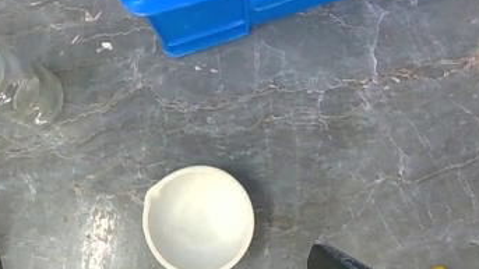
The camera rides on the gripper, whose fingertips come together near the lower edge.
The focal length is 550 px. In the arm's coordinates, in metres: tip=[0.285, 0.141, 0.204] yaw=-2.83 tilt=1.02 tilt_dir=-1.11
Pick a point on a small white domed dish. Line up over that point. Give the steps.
Small white domed dish: pixel (197, 211)
Where the gripper would land: (225, 256)
Gap right in the picture: about -0.018 m
Gap up in the picture: about 0.027 m
Picture right, in the arm's axes = (cos(yaw), sin(yaw)) = (cos(-2.83), sin(-2.83)) = (-0.952, -0.307)
Picture up, in the arm's axes = (-sin(yaw), cos(yaw)) = (0.307, -0.952)
Move = gap right * picture right + gap up * picture up = -0.018 * (-0.952, -0.307) + 0.027 * (0.307, -0.952) = (0.025, -0.020) m
Goal = tip + move = (0.285, 0.141) + (0.025, -0.020) = (0.310, 0.121) m
Length of the move = sqrt(0.025^2 + (-0.020)^2) = 0.032 m
Already lined up (within 0.02 m)? 0.032 >= 0.02, so no
